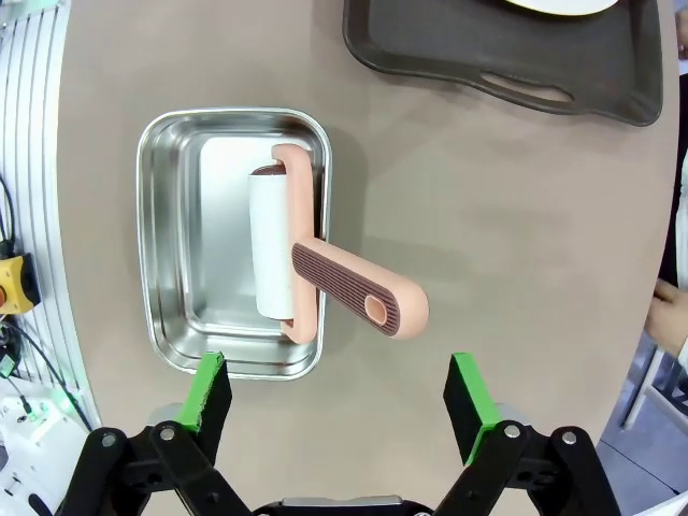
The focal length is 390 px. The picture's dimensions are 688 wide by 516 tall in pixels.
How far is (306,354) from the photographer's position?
273 mm

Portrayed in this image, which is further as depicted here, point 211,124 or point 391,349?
point 391,349

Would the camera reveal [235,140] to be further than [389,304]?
Yes

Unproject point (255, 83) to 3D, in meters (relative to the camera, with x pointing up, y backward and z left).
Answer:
(0.134, -0.265, 0.067)

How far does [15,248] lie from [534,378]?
27.66 inches

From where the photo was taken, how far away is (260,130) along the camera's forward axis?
268mm

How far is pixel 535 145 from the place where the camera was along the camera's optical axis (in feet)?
0.932

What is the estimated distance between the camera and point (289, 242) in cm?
24.6

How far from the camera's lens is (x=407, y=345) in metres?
0.329

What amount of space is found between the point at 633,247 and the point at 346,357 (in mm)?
300

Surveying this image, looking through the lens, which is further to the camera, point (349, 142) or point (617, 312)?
point (617, 312)

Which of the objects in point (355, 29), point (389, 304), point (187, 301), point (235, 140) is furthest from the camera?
point (187, 301)

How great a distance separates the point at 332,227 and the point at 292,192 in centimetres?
6.7

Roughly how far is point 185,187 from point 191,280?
0.076 m

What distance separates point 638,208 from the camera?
0.988 feet

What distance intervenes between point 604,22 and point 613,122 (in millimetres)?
94

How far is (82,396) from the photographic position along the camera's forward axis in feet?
1.664

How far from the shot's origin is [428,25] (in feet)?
0.830

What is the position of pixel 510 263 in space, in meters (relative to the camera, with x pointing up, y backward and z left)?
(-0.001, -0.311, -0.139)

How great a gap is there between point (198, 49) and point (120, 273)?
0.647 feet

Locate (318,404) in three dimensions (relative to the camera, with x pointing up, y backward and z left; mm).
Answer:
(-130, -344, 25)

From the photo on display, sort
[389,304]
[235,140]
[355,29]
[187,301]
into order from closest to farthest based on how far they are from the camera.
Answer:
[389,304], [355,29], [235,140], [187,301]

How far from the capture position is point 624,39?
245 millimetres
